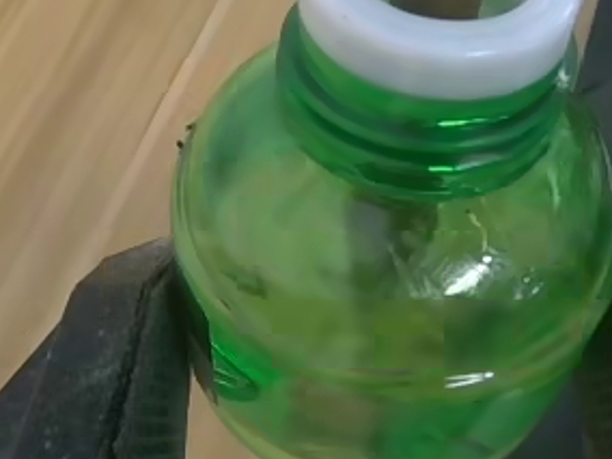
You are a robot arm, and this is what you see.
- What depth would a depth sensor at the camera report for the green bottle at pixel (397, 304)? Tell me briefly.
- It's about 73 millimeters away.
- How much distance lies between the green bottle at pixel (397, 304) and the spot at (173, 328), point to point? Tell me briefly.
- I get 24 millimeters.
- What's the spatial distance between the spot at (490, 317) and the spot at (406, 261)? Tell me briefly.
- Looks like 9 millimeters.
